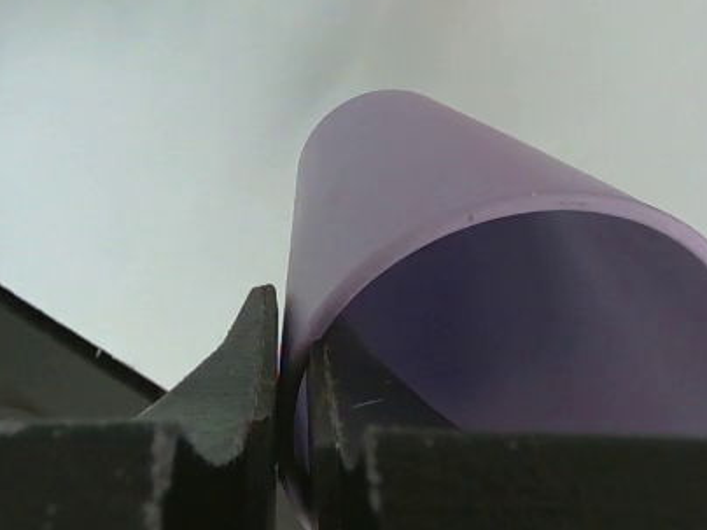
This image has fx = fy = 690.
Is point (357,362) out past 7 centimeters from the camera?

Yes

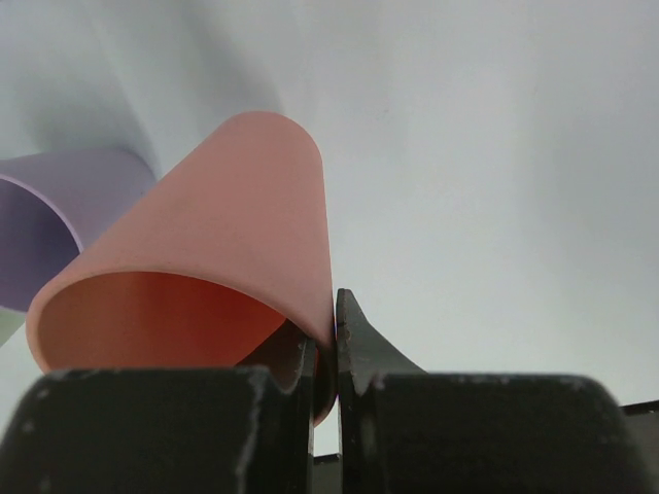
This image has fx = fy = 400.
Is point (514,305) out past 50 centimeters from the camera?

No

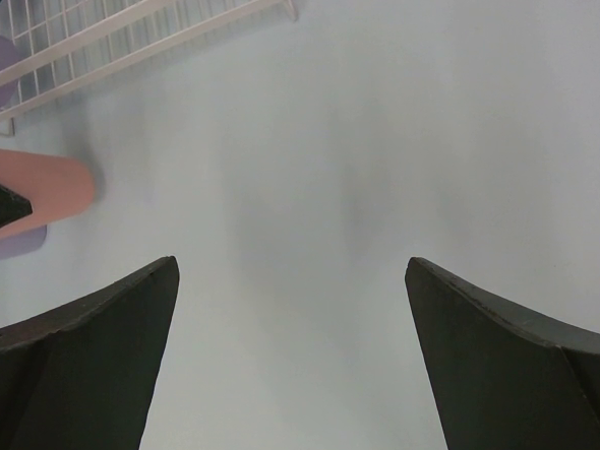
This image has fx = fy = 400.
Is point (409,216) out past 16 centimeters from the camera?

Yes

